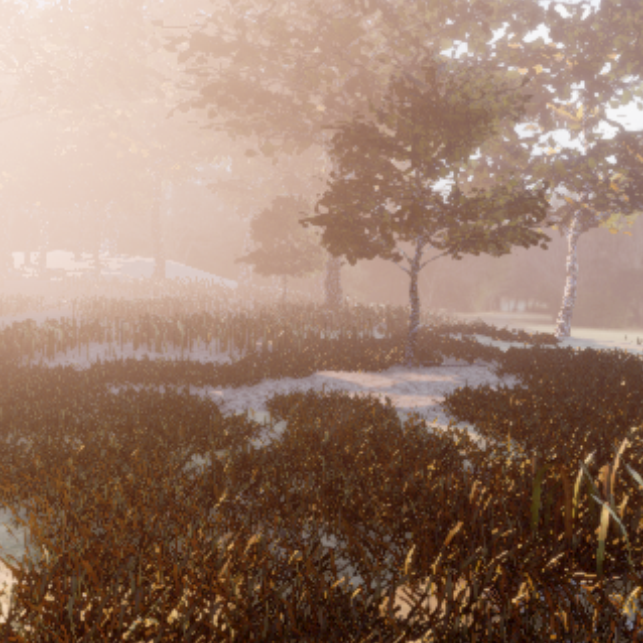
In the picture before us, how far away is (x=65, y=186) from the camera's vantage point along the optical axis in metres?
64.0

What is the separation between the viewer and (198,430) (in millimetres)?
11216

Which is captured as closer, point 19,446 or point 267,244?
point 19,446

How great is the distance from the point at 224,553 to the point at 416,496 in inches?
122

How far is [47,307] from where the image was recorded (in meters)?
45.9

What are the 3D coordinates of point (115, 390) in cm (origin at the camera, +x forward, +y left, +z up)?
(1538, 511, -166)

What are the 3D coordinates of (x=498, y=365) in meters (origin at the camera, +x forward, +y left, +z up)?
(19.81, -4.96, -1.21)

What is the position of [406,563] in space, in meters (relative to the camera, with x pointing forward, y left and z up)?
(6.20, -0.71, -2.18)

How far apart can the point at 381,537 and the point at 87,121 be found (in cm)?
5366

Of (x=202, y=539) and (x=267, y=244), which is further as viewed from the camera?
(x=267, y=244)

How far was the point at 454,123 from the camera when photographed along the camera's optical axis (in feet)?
61.7

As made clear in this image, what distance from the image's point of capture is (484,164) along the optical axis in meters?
38.1

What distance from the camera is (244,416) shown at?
1199 centimetres

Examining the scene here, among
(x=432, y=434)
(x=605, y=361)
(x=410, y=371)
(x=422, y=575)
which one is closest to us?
(x=422, y=575)

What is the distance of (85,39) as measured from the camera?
40.8 m

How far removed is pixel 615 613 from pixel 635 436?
18.4ft

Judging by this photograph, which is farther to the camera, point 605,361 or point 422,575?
point 605,361

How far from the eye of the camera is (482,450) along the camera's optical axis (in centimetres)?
1130

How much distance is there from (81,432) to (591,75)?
3645 cm

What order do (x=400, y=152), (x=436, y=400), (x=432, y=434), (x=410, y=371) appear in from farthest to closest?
(x=410, y=371)
(x=400, y=152)
(x=436, y=400)
(x=432, y=434)

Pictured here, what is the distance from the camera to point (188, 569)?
611 cm

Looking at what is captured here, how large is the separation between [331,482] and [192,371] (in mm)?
8886

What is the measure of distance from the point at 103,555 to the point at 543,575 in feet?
13.6
